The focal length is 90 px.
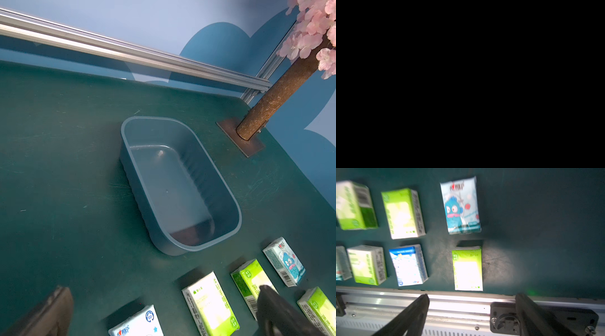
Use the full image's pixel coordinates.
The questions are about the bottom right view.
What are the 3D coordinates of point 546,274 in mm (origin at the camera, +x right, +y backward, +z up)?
(147, -182, -48)

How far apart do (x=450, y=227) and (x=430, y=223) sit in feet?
0.181

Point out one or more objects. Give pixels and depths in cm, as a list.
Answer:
- rail (452, 303): 21.8 cm
- lime green pack (467, 269): 16.6 cm

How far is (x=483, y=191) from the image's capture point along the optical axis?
0.164 meters

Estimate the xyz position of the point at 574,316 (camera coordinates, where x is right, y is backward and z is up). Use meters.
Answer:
(0.211, -0.191, -0.129)

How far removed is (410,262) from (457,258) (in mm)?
97

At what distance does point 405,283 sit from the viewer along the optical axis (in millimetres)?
192

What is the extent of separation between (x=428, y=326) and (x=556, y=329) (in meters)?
0.287

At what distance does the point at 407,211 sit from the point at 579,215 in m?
0.289

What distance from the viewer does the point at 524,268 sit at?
184mm

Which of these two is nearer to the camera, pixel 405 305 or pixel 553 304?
pixel 553 304

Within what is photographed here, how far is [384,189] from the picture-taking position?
0.595ft

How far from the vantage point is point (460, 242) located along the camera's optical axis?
18.8cm

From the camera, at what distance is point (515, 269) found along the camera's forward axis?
0.187 metres

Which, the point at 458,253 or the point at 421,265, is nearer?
the point at 458,253

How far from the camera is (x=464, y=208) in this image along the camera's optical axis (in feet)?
0.493

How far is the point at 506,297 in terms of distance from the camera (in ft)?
0.661

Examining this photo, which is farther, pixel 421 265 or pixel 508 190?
pixel 421 265
